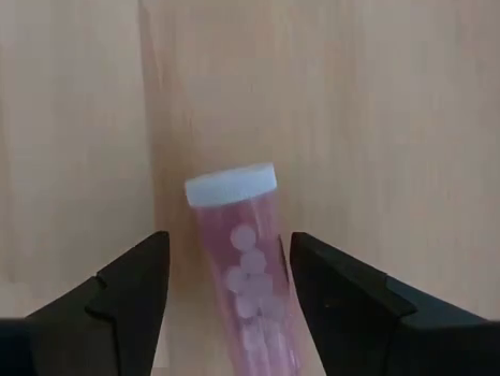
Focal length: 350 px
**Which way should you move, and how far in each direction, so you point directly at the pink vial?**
0.1 in right / 0.5 in down

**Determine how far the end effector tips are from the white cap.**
0.7 in

